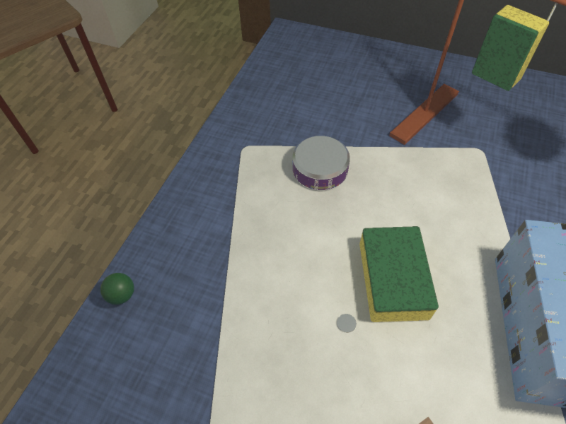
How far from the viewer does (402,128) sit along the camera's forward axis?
0.724m

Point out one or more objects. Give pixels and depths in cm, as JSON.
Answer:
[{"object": "ball", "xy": [117, 288], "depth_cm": 54.5}, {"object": "sponge", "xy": [509, 46], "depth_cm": 55.0}, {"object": "coin", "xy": [346, 323], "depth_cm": 54.8}]

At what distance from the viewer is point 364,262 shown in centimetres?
57.6

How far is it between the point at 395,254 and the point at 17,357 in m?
1.356

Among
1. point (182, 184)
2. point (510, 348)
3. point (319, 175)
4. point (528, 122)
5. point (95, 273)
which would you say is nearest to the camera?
point (510, 348)

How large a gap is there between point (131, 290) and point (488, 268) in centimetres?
46.1

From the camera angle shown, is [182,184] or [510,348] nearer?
[510,348]

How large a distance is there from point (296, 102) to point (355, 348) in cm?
43.8

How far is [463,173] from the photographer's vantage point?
68.0 centimetres

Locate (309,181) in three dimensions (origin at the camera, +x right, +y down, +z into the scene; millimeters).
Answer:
(38, -45, 650)

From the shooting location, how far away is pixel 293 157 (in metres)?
0.662

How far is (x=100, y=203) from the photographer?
1.747m

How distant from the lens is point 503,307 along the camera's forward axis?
0.552 m

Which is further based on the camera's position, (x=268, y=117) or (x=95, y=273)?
(x=95, y=273)

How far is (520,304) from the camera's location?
0.507 meters

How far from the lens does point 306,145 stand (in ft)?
2.205

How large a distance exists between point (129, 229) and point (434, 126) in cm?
126.3

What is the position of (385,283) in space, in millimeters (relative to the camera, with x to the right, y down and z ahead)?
(123, 86, 537)
